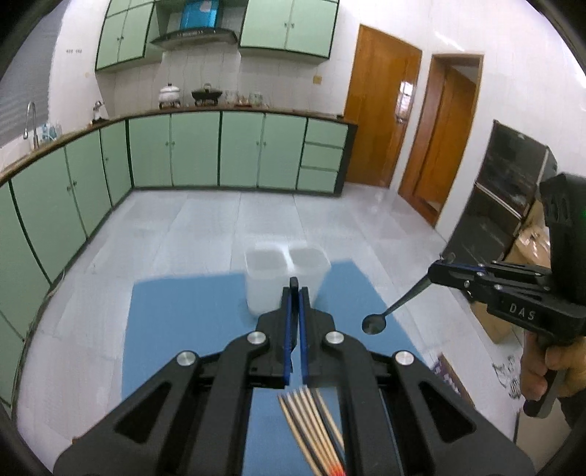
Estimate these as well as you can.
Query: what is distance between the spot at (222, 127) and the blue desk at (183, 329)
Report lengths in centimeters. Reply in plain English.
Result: It's about 178.3 cm.
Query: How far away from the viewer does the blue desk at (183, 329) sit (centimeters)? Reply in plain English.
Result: 37.3 cm or so.
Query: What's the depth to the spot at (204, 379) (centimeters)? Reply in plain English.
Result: Maybe 6.1 cm.
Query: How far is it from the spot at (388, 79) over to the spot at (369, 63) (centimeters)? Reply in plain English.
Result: ~30.8 cm
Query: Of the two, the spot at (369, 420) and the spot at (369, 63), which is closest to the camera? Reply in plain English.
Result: The nearer one is the spot at (369, 420).
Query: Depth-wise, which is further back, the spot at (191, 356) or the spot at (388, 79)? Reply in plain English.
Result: I think the spot at (388, 79).
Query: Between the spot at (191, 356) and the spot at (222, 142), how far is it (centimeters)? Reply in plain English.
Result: Roughly 201.5 cm in a straight line.
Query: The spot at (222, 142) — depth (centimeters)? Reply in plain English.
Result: Approximately 177.1 cm.
